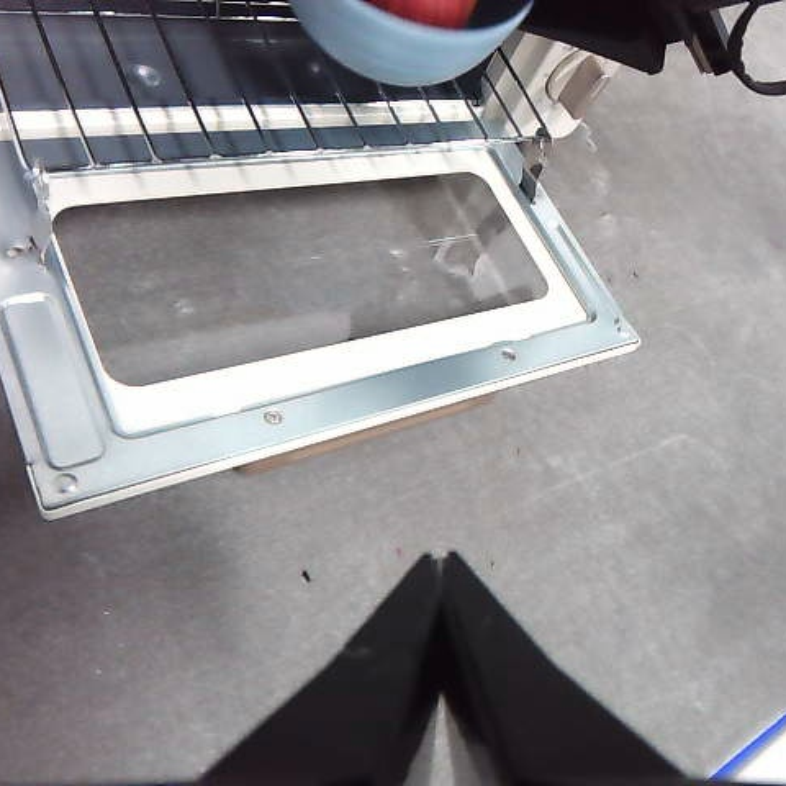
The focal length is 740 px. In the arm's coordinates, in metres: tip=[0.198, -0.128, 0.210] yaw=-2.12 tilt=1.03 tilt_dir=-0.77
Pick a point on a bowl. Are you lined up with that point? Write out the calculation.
Bowl: pixel (387, 48)
Going straight down, the gripper lands at: (257, 775)
Gap right in the image ≈ -0.008 m (as if seen from straight overhead; perspective puts the point's pixel right of the landing spot)
Gap up in the image ≈ 0.227 m
Image right, in the arm's axes = (cos(yaw), sin(yaw)) = (cos(-2.12), sin(-2.12)) = (-0.522, -0.853)
Image up, in the arm's axes = (-sin(yaw), cos(yaw)) = (0.853, -0.522)
Move = gap right * image right + gap up * image up = -0.008 * (-0.522, -0.853) + 0.227 * (0.853, -0.522) = (0.198, -0.112) m
New position = tip + move = (0.198, -0.128) + (0.198, -0.112) = (0.396, -0.240) m
Distance to move = sqrt(0.198^2 + (-0.112)^2) = 0.227 m
Lined up (within 0.02 m)? 0.227 >= 0.02, so no
